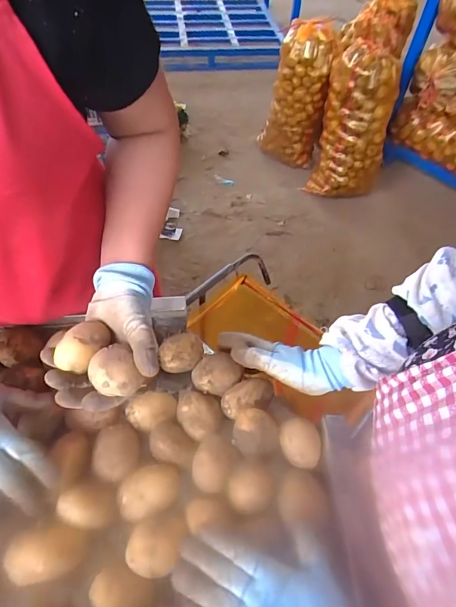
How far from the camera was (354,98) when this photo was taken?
149.4 cm

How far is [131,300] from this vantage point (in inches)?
14.88

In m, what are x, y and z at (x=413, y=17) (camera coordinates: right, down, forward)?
(0.907, -1.399, 1.811)

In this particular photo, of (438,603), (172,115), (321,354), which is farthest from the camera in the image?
(321,354)

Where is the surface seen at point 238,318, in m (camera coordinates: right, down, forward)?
(0.032, 0.048, 1.187)

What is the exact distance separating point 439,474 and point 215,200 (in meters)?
1.689

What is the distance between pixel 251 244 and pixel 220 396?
1258 mm

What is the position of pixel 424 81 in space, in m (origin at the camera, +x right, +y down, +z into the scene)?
(0.850, -0.962, 1.605)

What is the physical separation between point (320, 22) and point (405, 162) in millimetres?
747

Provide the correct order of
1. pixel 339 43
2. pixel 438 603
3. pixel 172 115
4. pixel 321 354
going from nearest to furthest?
pixel 438 603 → pixel 172 115 → pixel 321 354 → pixel 339 43

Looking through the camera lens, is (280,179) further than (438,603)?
Yes

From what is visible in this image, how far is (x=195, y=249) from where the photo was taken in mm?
1634

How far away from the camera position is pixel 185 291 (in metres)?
1.506

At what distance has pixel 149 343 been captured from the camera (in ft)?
1.136

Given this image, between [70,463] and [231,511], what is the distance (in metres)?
0.181

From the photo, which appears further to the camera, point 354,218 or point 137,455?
point 354,218

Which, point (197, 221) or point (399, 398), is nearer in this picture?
point (399, 398)

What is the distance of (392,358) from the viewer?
16.30 inches

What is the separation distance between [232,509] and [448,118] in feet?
5.917

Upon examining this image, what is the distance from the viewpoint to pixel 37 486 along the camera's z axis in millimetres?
377

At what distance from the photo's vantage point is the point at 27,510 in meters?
0.363

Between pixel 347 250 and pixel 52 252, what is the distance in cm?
149.7

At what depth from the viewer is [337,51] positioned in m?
1.565
